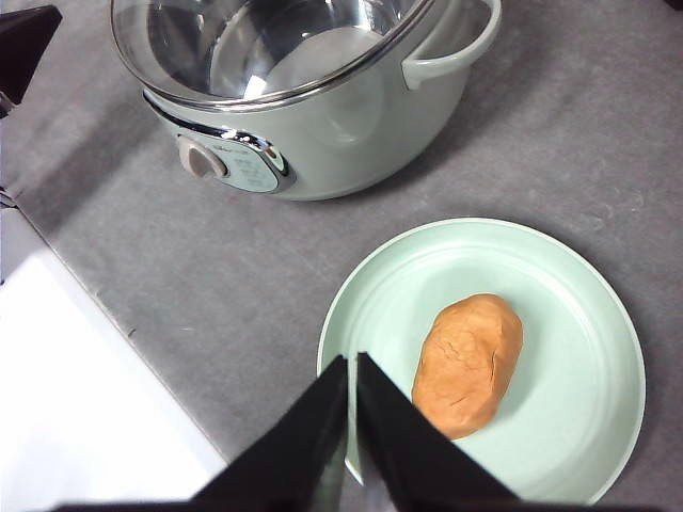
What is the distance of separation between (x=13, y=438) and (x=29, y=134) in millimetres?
315

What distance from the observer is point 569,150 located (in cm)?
36.5

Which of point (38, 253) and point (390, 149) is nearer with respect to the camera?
point (390, 149)

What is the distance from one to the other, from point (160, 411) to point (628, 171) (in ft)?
1.28

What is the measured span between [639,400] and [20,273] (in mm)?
512

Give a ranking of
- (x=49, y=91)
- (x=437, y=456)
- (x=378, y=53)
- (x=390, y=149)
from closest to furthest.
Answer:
(x=437, y=456)
(x=378, y=53)
(x=390, y=149)
(x=49, y=91)

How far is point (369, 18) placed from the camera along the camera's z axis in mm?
415

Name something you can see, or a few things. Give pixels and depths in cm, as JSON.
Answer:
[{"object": "potato", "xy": [469, 362], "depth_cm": 27.6}, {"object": "green plate", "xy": [576, 289], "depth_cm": 31.7}]

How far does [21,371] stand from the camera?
0.42 meters

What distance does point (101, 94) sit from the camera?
1.689 ft

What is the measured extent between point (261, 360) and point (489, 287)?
177 millimetres

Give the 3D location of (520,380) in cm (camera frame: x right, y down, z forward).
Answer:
(11.0, 8.2, 31.6)

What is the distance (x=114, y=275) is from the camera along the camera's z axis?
1.409 ft

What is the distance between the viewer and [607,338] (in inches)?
11.92

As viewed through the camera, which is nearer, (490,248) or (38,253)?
(490,248)

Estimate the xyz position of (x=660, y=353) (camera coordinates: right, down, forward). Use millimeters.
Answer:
(194, 62, 305)

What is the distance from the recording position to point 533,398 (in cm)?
31.0

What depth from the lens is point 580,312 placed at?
12.47 inches
